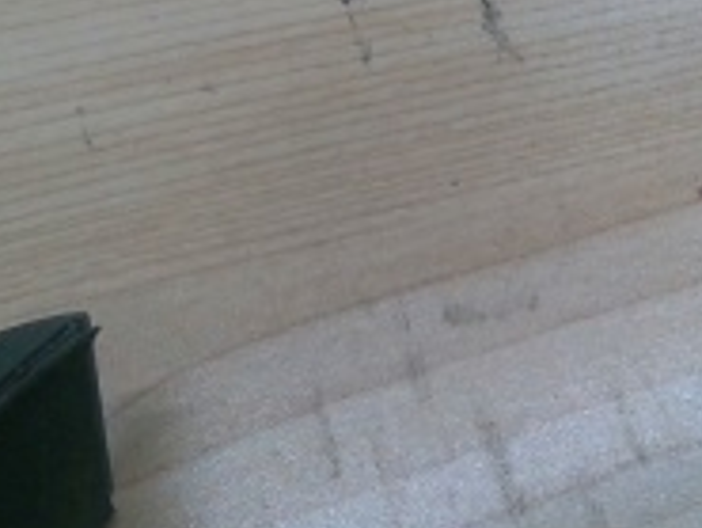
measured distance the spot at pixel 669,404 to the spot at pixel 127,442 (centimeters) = 6.7
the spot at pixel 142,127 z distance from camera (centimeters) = 12.6
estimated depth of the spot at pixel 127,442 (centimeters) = 10.3
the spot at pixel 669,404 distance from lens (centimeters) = 9.9
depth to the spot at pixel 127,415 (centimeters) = 10.5
